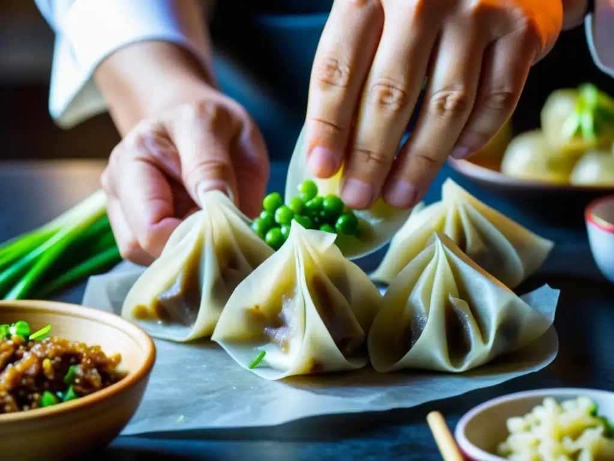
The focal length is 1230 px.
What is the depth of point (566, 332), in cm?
67.2
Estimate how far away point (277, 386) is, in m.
0.612
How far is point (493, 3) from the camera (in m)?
0.636
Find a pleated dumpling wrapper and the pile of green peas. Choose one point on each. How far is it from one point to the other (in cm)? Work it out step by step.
Pleated dumpling wrapper: at (453, 315), depth ≈ 63.6 cm
Pile of green peas: at (304, 215), depth ≈ 68.6 cm
Offset in the image plane ≈ 9.3 cm
Depth offset = 68.6 - 63.6 = 5.0 cm
Total distance = sqrt(offset in the image plane^2 + depth offset^2) = sqrt(9.3^2 + 5.0^2) = 10.6 cm
